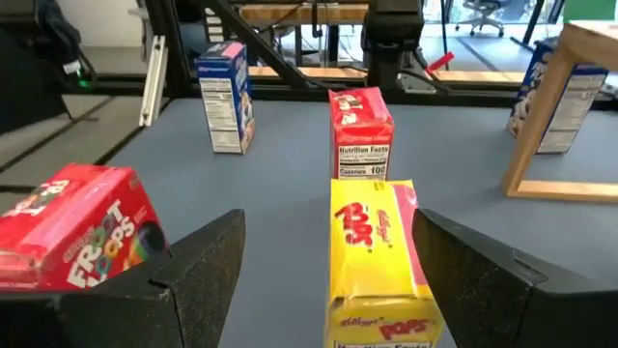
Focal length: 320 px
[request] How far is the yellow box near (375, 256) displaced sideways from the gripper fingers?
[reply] The side offset from the fingertips to the yellow box near (375, 256) works out to 15 mm to the right.
